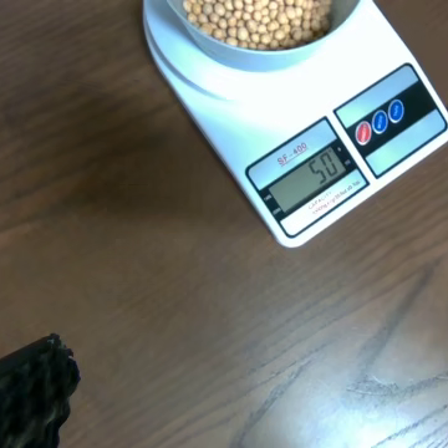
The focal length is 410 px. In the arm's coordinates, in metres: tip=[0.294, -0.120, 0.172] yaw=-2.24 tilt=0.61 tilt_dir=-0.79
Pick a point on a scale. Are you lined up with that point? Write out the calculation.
Scale: pixel (306, 147)
Going straight down, the gripper lands at: (245, 315)
Gap right in the image ≈ 0.039 m
Gap up in the image ≈ 0.111 m
Image right, in the arm's axes = (cos(yaw), sin(yaw)) = (cos(-2.24), sin(-2.24)) = (-0.620, -0.784)
Image up, in the arm's axes = (-sin(yaw), cos(yaw)) = (0.784, -0.620)
Move = gap right × image right + gap up × image up = 0.039 × (-0.620, -0.784) + 0.111 × (0.784, -0.620) = (0.063, -0.099) m
New position = tip + move = (0.294, -0.120) + (0.063, -0.099) = (0.357, -0.219) m
Length of the move = √(0.063² + (-0.099)²) = 0.117 m
Lined up (within 0.02 m)? 0.117 ≥ 0.02, so no
